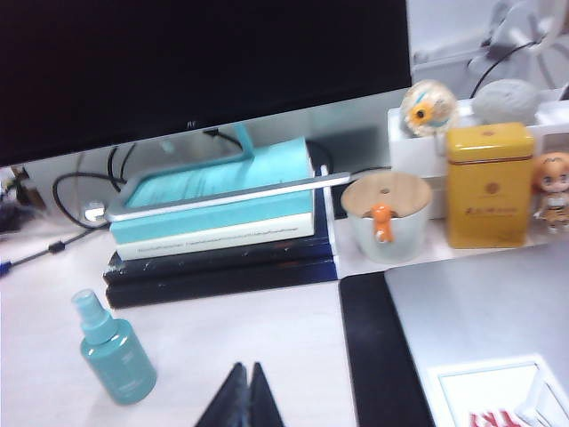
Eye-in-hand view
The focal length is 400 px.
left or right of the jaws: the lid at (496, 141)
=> right
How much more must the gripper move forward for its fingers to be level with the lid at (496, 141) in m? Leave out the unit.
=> 0.340
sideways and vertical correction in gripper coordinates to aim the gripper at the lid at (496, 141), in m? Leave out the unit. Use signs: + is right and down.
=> [0.217, 0.077]
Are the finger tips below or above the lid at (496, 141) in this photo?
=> below
